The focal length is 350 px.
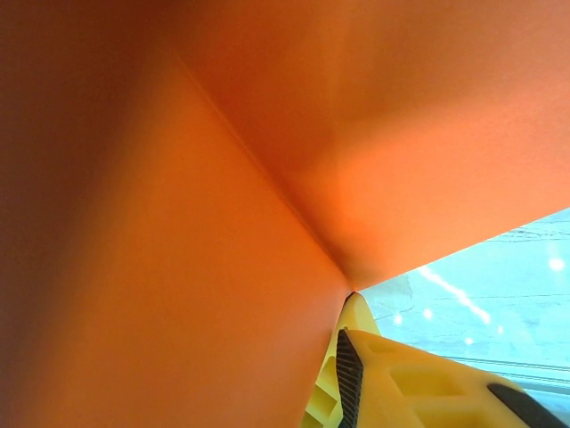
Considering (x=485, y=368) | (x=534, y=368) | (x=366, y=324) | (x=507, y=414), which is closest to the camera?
(x=507, y=414)

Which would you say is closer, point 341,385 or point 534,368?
point 341,385

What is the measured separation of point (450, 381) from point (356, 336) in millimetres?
23

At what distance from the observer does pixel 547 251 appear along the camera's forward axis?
0.116 metres

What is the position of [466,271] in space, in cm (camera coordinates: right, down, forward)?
(7.7, 2.3, 14.4)

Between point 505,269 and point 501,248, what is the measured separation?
17 millimetres

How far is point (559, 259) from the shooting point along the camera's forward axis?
11.8 cm

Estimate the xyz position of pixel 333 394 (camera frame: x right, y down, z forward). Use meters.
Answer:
(0.021, 0.070, 0.136)

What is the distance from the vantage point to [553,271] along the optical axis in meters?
0.125

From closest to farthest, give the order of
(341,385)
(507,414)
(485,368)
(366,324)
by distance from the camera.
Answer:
(507,414)
(341,385)
(366,324)
(485,368)

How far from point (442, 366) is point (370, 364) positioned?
0.046 feet

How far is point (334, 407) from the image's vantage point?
0.135 m

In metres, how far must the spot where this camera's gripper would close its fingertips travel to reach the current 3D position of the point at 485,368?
0.235

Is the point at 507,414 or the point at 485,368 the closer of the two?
the point at 507,414

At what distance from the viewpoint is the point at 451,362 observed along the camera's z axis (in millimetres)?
71

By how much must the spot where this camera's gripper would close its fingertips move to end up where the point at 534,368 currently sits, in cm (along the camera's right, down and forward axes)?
(16.3, 6.4, 13.2)

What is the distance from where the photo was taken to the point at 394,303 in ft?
0.651

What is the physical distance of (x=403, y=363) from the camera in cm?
7.1

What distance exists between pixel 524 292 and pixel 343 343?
0.105 metres

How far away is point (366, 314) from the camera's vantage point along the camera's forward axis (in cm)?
14.6

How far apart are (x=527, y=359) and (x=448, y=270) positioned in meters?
0.125

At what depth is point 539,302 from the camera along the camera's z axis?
0.148 meters

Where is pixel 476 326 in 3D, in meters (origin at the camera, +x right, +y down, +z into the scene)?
(0.108, 0.062, 0.192)

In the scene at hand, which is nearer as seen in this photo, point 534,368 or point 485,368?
point 534,368

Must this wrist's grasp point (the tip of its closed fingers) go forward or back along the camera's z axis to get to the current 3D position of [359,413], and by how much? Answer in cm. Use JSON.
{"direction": "back", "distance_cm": 2.3}

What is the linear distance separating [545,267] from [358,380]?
3.86 inches
